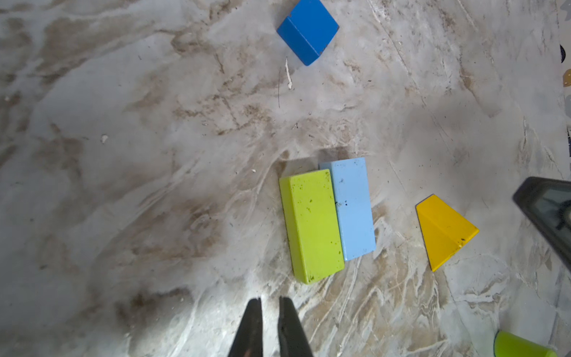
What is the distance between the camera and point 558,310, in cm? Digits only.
34.9
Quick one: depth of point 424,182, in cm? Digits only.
22.4
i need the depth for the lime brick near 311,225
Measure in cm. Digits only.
14.7
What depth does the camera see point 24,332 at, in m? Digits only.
0.096
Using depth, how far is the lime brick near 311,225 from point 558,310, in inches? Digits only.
16.8
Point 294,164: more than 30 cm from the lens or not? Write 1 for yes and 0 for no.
0
